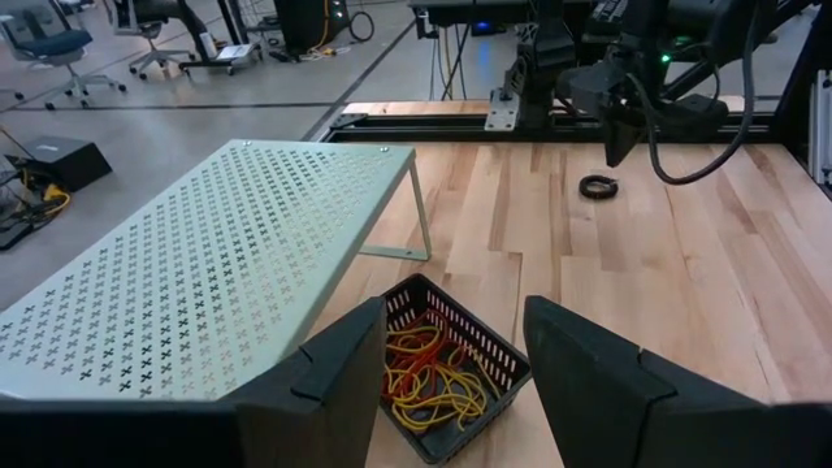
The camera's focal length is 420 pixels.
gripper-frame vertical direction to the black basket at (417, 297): down
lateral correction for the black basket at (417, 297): 1.3 cm to the left
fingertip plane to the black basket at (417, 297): 28.9 cm
